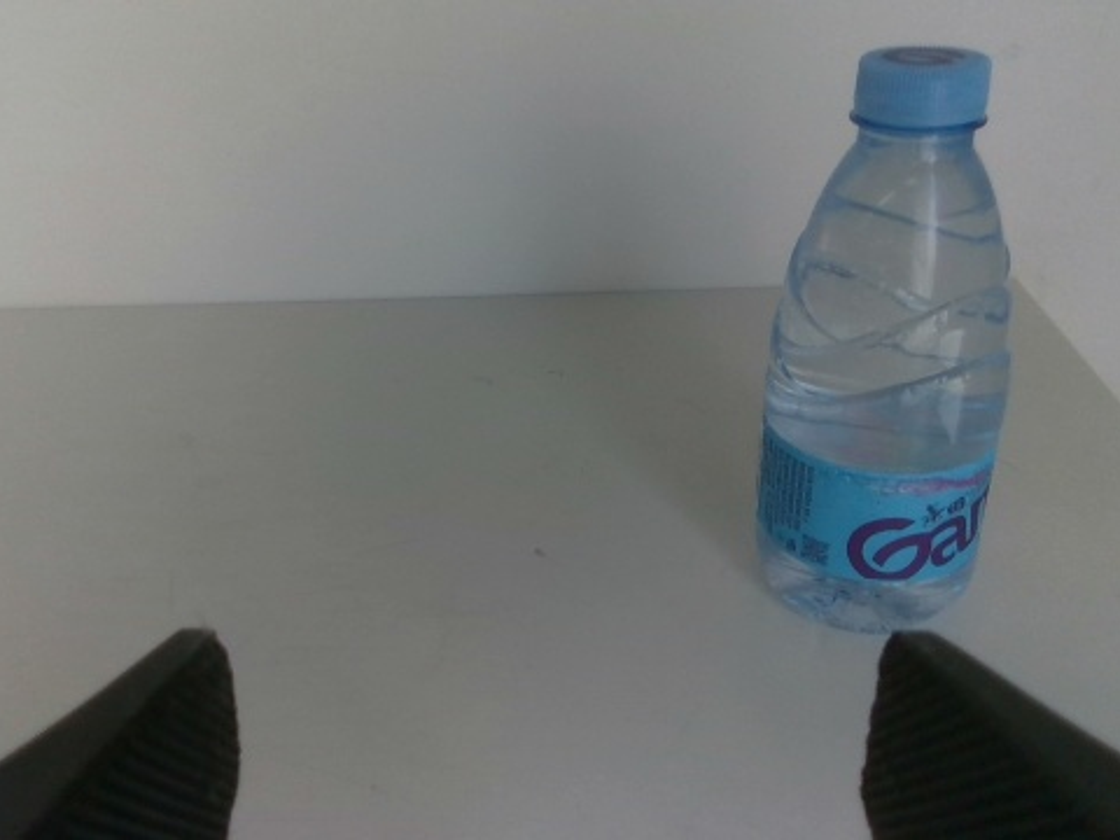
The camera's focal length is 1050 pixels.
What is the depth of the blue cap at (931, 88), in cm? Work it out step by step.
True size ≈ 3.1 cm
Endpoints: (857, 88), (988, 88)
Apparent size = 988 - 857 = 131 px
Depth = focal length · true size / apparent size = 1050 · 3.1 / 131 = 24.8 cm
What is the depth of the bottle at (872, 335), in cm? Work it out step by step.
True size ≈ 6.3 cm
Endpoints: (775, 323), (1007, 352)
Apparent size = √((1007 - 775)² + (352 - 323)²) = 234 px
Depth = focal length · true size / apparent size = 1050 · 6.3 / 234 = 28.3 cm
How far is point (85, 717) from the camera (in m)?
0.093
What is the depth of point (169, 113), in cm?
51.9
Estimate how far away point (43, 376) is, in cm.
49.7
